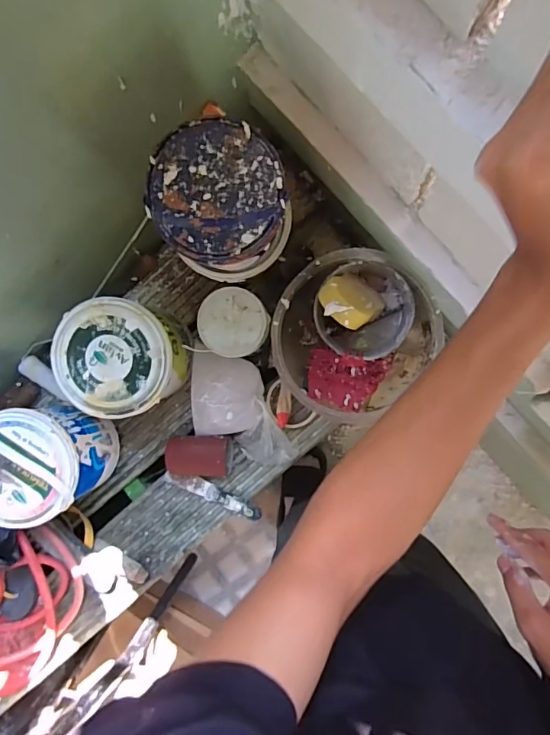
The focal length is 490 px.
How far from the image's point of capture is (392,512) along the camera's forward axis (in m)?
0.32

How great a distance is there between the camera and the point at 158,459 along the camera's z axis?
3.080 ft

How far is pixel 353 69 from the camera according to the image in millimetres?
416

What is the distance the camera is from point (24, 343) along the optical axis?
2.809ft

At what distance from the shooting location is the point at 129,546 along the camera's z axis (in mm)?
921

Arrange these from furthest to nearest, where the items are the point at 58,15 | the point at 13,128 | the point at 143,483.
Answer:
the point at 143,483 > the point at 13,128 > the point at 58,15

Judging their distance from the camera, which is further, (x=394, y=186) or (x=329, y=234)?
(x=329, y=234)

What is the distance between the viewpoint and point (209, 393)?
2.689 ft

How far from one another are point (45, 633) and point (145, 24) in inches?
38.03

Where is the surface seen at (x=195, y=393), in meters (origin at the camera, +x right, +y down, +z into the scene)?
(-0.140, 0.046, 0.862)

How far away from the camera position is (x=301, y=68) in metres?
0.61

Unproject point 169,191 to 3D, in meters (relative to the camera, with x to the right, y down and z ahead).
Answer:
(-0.115, -0.193, 0.540)

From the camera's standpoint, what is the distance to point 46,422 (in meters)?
0.75

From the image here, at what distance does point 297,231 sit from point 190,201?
39.9 centimetres

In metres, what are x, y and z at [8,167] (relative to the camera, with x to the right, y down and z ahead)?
(-0.296, -0.220, 0.548)

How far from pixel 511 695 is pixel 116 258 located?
77.7 centimetres

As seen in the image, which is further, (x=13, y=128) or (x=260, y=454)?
(x=260, y=454)

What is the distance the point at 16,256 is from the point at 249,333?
33.8cm

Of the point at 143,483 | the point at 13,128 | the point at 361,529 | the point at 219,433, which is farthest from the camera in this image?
the point at 143,483

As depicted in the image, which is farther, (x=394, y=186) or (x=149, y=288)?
(x=149, y=288)

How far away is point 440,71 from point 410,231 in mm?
277

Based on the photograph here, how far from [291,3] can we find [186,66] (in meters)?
0.23

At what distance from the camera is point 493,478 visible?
4.502 feet
